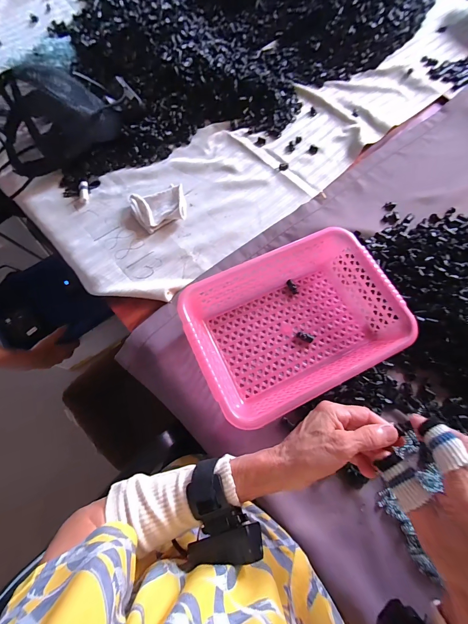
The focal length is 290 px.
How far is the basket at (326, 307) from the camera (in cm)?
45.0
